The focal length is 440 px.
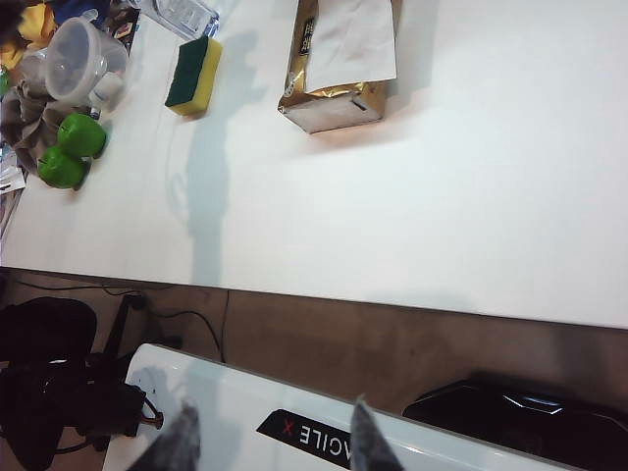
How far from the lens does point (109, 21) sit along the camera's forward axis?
0.975m

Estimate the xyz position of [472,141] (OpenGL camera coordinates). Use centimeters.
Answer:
(12.5, 7.5, -36.6)

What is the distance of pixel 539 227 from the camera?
1.038 feet

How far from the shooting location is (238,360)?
1.659 meters

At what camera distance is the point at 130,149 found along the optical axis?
2.617ft

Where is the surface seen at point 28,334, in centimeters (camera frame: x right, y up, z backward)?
(-104.3, -35.9, -160.6)

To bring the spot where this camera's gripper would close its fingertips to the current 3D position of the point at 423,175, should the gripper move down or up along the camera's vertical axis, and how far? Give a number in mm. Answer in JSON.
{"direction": "up", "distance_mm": 88}

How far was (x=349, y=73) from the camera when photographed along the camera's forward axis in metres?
0.403

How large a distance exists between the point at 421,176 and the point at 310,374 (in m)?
1.160

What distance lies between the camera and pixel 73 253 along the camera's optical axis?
33.33 inches

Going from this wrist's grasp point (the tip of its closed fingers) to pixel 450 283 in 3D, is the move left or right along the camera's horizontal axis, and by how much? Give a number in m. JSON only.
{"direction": "right", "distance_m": 0.111}

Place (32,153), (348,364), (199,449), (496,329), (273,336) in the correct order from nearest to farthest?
(199,449) → (32,153) → (496,329) → (348,364) → (273,336)

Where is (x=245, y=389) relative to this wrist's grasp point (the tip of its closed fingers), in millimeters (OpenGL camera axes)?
(-68, -124, -368)

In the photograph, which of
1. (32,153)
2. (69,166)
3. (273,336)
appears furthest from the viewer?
(273,336)

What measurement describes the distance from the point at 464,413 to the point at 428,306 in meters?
0.781

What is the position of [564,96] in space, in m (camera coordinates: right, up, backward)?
(0.179, 0.100, -0.327)

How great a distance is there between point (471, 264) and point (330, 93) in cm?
19.7

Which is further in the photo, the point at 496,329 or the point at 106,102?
the point at 496,329

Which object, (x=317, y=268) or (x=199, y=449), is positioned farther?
(x=199, y=449)

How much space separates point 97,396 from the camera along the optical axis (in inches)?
20.08

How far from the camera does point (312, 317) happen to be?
1.483 meters

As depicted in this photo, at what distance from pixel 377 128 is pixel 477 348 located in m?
0.853

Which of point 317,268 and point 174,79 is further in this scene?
point 174,79

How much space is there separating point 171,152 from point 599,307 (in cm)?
60.5

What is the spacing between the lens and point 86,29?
82.9 centimetres

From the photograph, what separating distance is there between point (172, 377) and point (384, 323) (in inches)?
33.25

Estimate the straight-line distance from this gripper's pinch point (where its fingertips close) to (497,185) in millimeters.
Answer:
296
